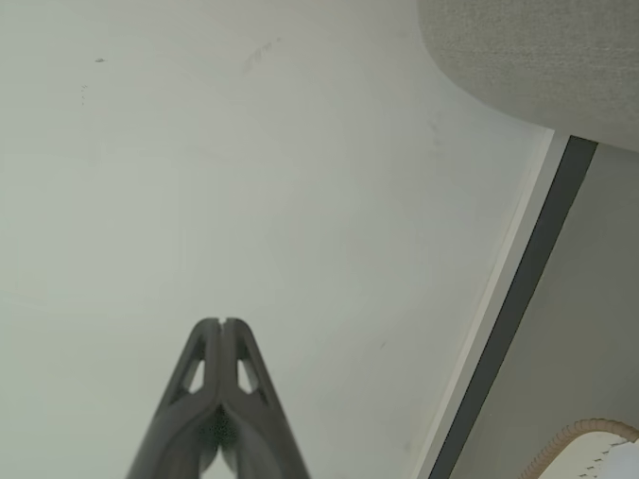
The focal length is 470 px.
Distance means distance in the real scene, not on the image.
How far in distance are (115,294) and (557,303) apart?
1.928 feet

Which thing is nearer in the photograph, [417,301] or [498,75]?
[498,75]

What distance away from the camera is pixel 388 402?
0.712 m

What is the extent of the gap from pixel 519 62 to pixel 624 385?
43.9 centimetres

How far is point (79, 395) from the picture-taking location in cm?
59.1

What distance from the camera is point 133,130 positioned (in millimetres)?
504

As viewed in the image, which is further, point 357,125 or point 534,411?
point 534,411

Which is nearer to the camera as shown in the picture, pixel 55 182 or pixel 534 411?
pixel 55 182

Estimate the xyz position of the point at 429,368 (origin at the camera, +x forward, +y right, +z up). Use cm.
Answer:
(70.6, 16.2, -19.3)

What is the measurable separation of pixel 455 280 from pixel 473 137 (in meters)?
0.185

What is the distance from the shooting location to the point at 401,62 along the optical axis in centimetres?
55.3

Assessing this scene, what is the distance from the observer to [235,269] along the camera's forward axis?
1.921ft

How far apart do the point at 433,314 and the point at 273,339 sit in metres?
0.226

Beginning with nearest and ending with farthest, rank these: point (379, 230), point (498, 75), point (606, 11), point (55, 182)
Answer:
point (606, 11)
point (498, 75)
point (55, 182)
point (379, 230)

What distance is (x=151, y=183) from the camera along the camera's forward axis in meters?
0.527

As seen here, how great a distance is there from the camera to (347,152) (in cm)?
57.0

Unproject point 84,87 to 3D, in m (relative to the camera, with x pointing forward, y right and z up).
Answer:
(0.478, -0.251, 0.166)

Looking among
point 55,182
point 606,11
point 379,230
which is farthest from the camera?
point 379,230

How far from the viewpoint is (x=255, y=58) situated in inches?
20.22

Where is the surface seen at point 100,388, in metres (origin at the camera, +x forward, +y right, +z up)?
(0.596, -0.312, -0.212)

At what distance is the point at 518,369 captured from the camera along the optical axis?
28.21 inches

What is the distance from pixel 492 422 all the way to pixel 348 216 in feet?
1.383

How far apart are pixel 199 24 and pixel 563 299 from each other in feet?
1.848
